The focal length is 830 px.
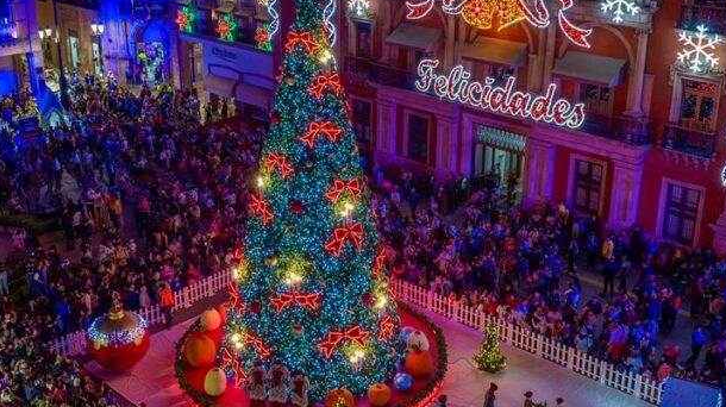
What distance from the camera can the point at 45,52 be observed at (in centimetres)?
4846

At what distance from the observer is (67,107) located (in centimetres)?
3582

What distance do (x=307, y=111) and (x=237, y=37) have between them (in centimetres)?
2427

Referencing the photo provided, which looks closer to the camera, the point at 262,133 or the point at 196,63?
the point at 262,133

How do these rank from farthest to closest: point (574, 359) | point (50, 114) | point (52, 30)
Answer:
point (52, 30), point (50, 114), point (574, 359)

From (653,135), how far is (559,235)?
3966 mm

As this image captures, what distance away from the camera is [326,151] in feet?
50.4

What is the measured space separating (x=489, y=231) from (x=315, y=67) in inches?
407

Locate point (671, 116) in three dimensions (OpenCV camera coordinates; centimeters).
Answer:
(876, -249, 2355)

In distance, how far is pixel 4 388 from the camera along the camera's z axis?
16374 millimetres

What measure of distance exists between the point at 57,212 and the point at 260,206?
42.4 feet

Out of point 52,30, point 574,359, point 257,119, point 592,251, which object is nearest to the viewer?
point 574,359

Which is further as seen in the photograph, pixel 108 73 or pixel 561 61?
pixel 108 73

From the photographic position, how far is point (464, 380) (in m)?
18.9

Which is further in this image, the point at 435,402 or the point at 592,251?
the point at 592,251

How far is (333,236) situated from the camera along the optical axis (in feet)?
51.7

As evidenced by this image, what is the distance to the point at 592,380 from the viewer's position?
18.8 m

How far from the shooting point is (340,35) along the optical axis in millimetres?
31767

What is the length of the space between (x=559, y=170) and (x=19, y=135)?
21.4 m

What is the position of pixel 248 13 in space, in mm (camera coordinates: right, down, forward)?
(-5186, -8573, 37228)

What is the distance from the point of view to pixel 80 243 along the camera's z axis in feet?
81.4

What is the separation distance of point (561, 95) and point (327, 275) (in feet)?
41.8

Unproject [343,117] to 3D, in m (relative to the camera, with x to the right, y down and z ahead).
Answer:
(-0.37, -1.61, 15.45)
